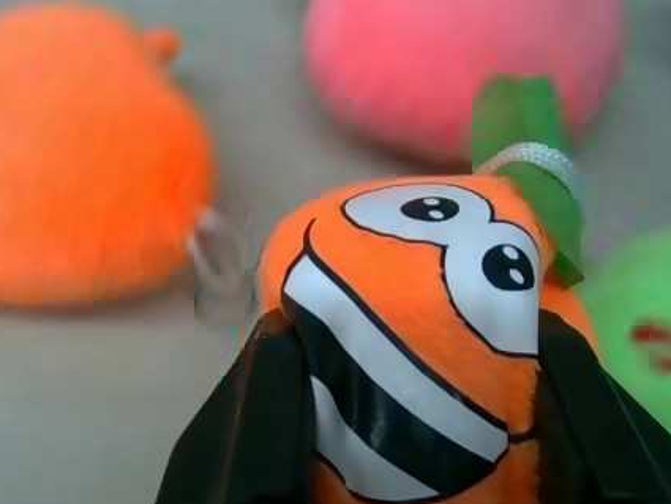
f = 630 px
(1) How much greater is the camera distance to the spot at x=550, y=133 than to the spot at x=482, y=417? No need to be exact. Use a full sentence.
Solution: Relative to the camera, the spot at x=550, y=133 is deeper than the spot at x=482, y=417 by 4 centimeters.
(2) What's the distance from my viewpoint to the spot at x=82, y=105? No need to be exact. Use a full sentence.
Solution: The z-distance from the camera to the spot at x=82, y=105 is 16 centimeters.
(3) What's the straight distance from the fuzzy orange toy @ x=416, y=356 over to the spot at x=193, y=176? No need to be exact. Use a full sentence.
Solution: The spot at x=193, y=176 lies at a distance from the fuzzy orange toy @ x=416, y=356 of about 10 centimeters.
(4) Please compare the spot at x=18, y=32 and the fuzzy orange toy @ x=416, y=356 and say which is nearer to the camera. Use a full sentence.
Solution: In this photo, of the spot at x=18, y=32 and the fuzzy orange toy @ x=416, y=356, the one closer to the camera is the fuzzy orange toy @ x=416, y=356.
